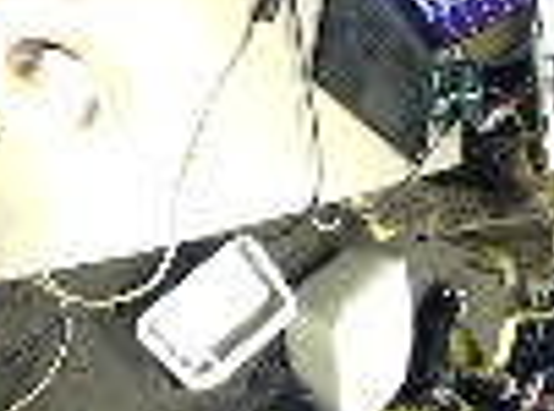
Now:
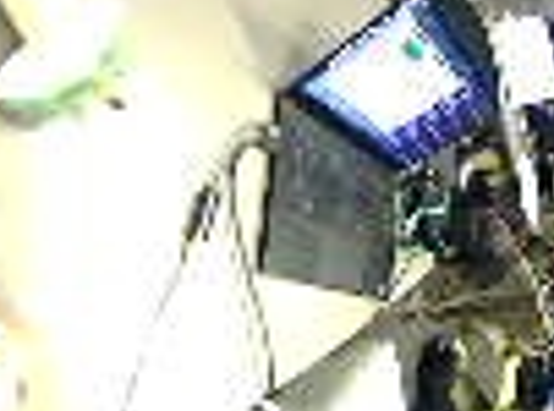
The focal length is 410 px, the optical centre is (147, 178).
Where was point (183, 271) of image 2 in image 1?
[248, 45]
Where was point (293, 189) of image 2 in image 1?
[346, 16]
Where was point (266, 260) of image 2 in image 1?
[318, 70]
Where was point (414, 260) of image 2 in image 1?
[445, 136]
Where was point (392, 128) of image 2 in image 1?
out of view
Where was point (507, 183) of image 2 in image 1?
[528, 143]
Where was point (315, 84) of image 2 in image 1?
out of view
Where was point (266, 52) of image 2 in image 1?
out of view
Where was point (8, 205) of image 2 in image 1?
out of view
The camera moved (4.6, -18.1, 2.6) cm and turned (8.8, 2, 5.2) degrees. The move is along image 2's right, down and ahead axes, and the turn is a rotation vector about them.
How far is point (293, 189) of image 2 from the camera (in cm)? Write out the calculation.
In image 1: (346, 16)
Lens distortion: too large to triangulate
Depth by eye ≈ 52.5 cm
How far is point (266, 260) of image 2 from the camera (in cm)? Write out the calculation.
In image 1: (318, 70)
Lens distortion: too large to triangulate
Depth by eye ≈ 48.3 cm
